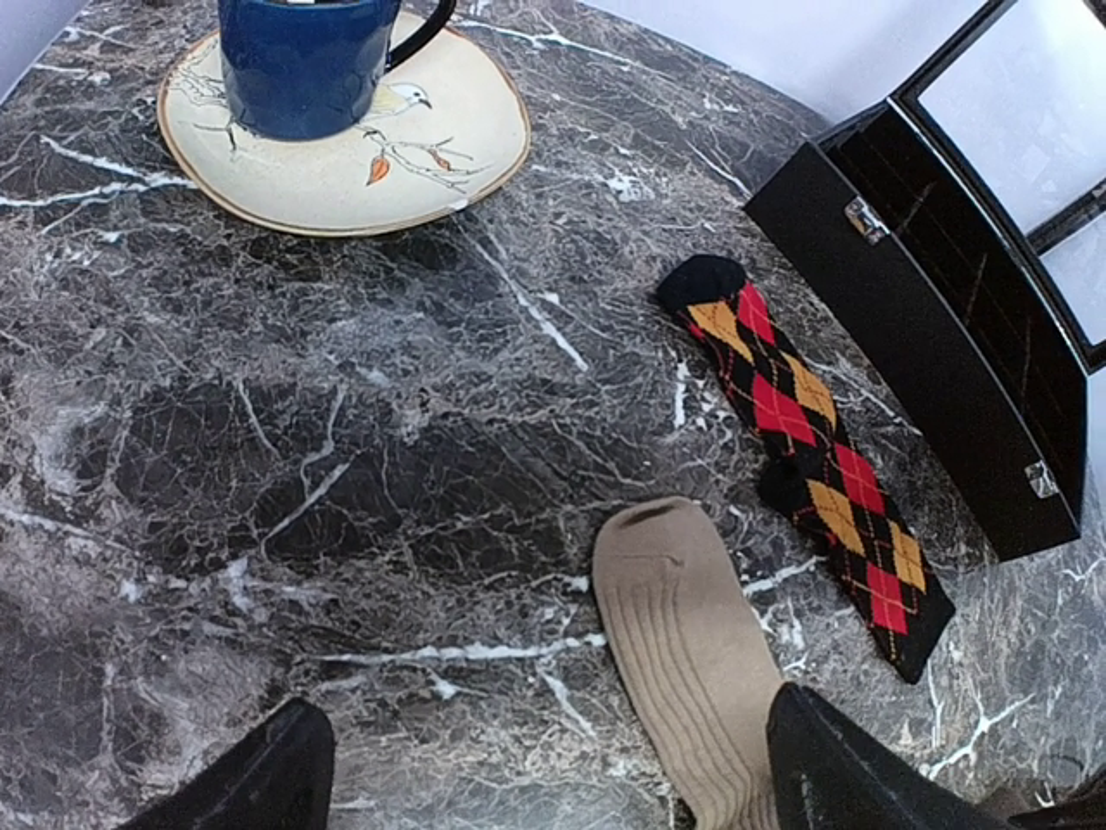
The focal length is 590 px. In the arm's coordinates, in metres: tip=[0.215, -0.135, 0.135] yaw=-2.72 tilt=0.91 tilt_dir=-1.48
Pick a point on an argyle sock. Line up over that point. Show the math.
Argyle sock: at (819, 483)
Going straight down, the gripper lands at: (419, 696)
Gap right in the picture ≈ 0.215 m
Gap up in the picture ≈ 0.102 m
Picture right, in the arm's axes = (cos(yaw), sin(yaw)) = (cos(-2.72), sin(-2.72)) = (-0.912, -0.409)
Picture up, in the arm's axes = (-sin(yaw), cos(yaw)) = (0.409, -0.912)
Move = gap right × picture right + gap up × picture up = 0.215 × (-0.912, -0.409) + 0.102 × (0.409, -0.912) = (-0.154, -0.181) m
Goal = tip + move = (0.215, -0.135) + (-0.154, -0.181) = (0.061, -0.316) m
Length of the move = √((-0.154)² + (-0.181)²) = 0.238 m
Already lined up (within 0.02 m)? 0.238 ≥ 0.02, so no
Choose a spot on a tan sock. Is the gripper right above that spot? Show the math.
Tan sock: at (700, 675)
Going straight down, the gripper lands at: (419, 696)
Gap right in the picture ≈ 0.125 m
Gap up in the picture ≈ 0.005 m
Picture right, in the arm's axes = (cos(yaw), sin(yaw)) = (cos(-2.72), sin(-2.72)) = (-0.912, -0.409)
Picture up, in the arm's axes = (-sin(yaw), cos(yaw)) = (0.409, -0.912)
Move = gap right × picture right + gap up × picture up = 0.125 × (-0.912, -0.409) + 0.005 × (0.409, -0.912) = (-0.112, -0.056) m
Goal = tip + move = (0.215, -0.135) + (-0.112, -0.056) = (0.103, -0.191) m
Length of the move = √((-0.112)² + (-0.056)²) = 0.125 m
Lined up (within 0.02 m)? 0.125 ≥ 0.02, so no
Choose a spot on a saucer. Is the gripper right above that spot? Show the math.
Saucer: at (443, 137)
Going straight down, the gripper lands at: (419, 696)
Gap right in the picture ≈ -0.011 m (measured in the arm's xy plane; from this camera angle, the point appears right of the landing spot)
Gap up in the picture ≈ 0.273 m
Picture right, in the arm's axes = (cos(yaw), sin(yaw)) = (cos(-2.72), sin(-2.72)) = (-0.912, -0.409)
Picture up, in the arm's axes = (-sin(yaw), cos(yaw)) = (0.409, -0.912)
Move = gap right × picture right + gap up × picture up = -0.011 × (-0.912, -0.409) + 0.273 × (0.409, -0.912) = (0.122, -0.244) m
Goal = tip + move = (0.215, -0.135) + (0.122, -0.244) = (0.337, -0.379) m
Length of the move = √(0.122² + (-0.244)²) = 0.273 m
Lined up (within 0.02 m)? 0.273 ≥ 0.02, so no
